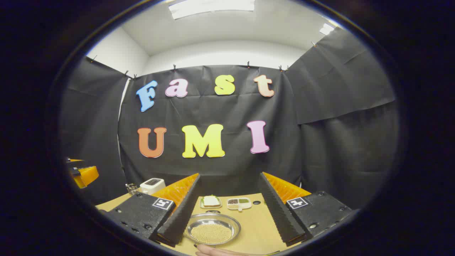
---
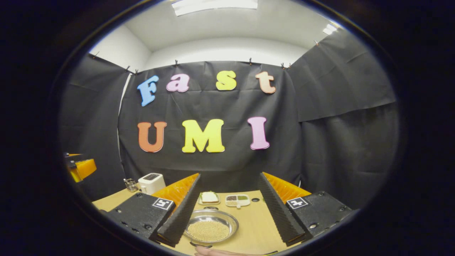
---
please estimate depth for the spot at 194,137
Close to 0.948 m.
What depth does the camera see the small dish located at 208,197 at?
Depth: 0.633 m.
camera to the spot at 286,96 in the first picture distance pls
The camera is 1.013 m from the spot at 286,96 in the first picture.
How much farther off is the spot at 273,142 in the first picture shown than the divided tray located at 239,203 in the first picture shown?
Looks like 0.335 m.
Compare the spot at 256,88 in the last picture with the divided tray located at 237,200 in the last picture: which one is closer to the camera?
Pretty sure it's the divided tray located at 237,200 in the last picture.
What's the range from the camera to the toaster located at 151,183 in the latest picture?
Roughly 0.538 m.
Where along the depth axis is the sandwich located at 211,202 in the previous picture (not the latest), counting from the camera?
Around 0.626 m.
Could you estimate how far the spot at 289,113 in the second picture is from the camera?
The camera is 0.963 m from the spot at 289,113 in the second picture.
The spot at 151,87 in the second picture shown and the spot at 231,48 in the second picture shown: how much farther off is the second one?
Roughly 0.385 m farther from the camera.
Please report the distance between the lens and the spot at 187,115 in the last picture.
0.968 m or so.
